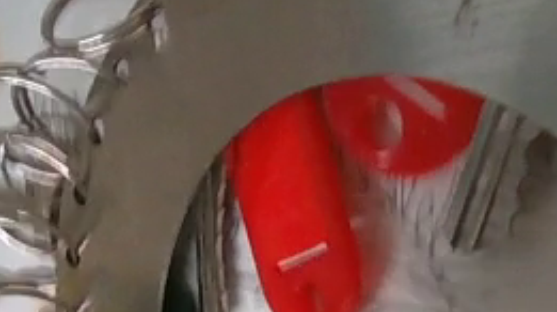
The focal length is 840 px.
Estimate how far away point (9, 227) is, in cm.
17.1
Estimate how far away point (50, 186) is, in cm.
15.9
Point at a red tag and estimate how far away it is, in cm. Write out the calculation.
Location: (402, 127)
Endpoints: (403, 78), (403, 176)
Apparent size = 176 - 78 = 98 px
Actual size ≈ 1.3 cm
Distance from the camera = focal length × actual size / apparent size = 840 × 1.3 / 98 = 11.1 cm
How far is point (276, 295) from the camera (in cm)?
11.8
